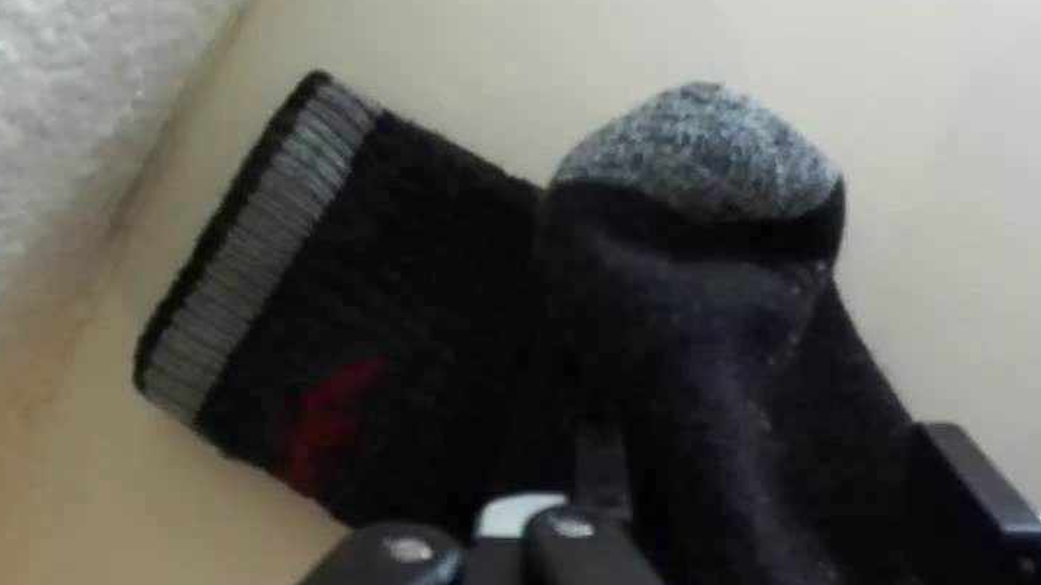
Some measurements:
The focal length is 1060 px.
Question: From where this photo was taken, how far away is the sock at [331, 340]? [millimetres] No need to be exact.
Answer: 205 millimeters

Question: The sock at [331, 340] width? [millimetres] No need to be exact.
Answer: 68 millimeters

